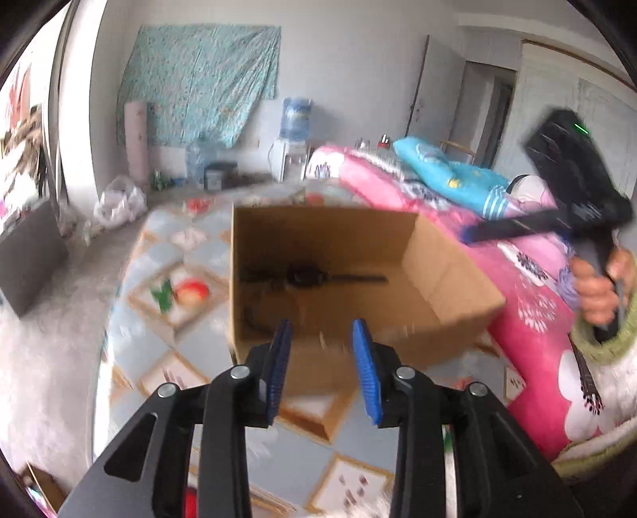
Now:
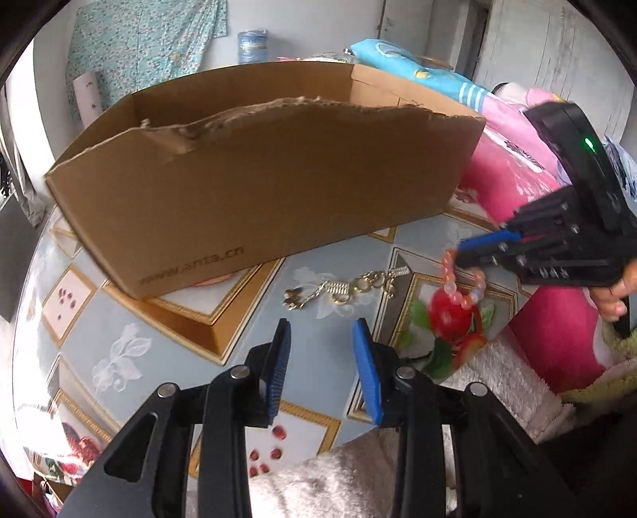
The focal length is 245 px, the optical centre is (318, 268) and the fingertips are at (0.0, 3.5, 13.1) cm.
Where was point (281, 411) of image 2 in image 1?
[363, 467]
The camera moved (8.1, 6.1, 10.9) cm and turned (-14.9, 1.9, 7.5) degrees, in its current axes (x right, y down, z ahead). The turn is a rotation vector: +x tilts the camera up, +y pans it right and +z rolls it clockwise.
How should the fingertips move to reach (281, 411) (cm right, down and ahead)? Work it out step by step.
In image 1: (363, 467)
Lens distortion: too large to triangulate
Estimated depth ~ 11.8 cm
Right of the camera ~ -2.1 cm
Down from the camera ~ 7.9 cm
Offset = (right, down, depth) - fingertips = (-2.1, 7.9, 11.8) - (0.0, 3.5, 13.1) = (-2.1, 4.4, -1.3) cm
Is that point where the fingertips would close? no
